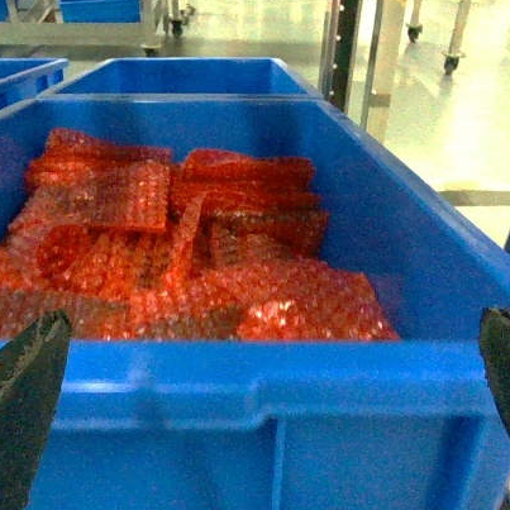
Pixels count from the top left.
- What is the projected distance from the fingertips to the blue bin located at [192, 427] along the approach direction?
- 2.0 centimetres along the approach axis.
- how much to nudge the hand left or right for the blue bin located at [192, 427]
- Just about 1.8 centimetres to the left.
